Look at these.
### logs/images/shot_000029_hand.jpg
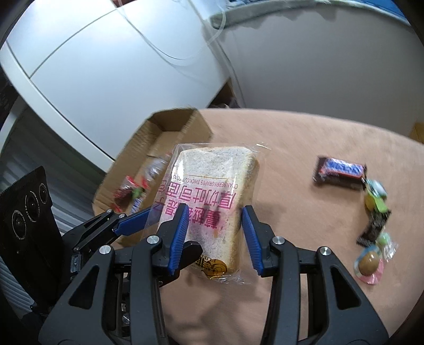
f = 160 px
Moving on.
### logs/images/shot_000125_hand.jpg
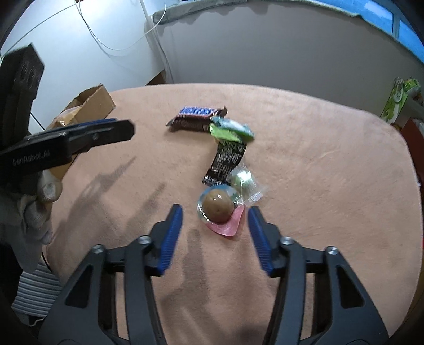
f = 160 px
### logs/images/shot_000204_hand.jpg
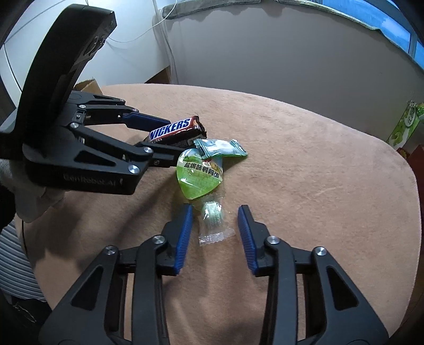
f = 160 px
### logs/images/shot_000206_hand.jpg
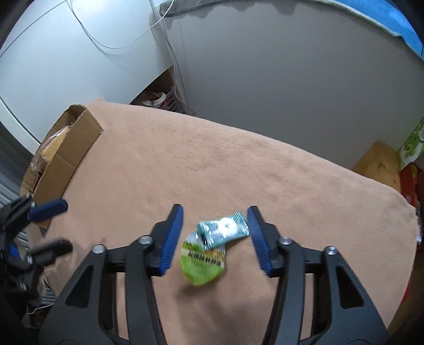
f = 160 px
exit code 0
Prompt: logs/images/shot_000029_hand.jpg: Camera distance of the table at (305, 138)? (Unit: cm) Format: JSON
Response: {"result_cm": 21.9}

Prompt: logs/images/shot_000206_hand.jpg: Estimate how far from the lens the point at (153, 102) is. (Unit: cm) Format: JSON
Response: {"result_cm": 68.6}

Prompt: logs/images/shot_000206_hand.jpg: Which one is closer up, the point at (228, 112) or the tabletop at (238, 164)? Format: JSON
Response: {"result": "tabletop at (238, 164)"}

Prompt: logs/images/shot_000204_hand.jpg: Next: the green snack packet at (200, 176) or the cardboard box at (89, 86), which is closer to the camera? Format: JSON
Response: {"result": "green snack packet"}

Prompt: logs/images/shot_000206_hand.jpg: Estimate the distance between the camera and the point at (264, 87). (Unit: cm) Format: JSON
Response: {"result_cm": 54.4}

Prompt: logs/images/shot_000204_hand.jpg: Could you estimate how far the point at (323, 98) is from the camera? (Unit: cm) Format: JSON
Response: {"result_cm": 48.0}

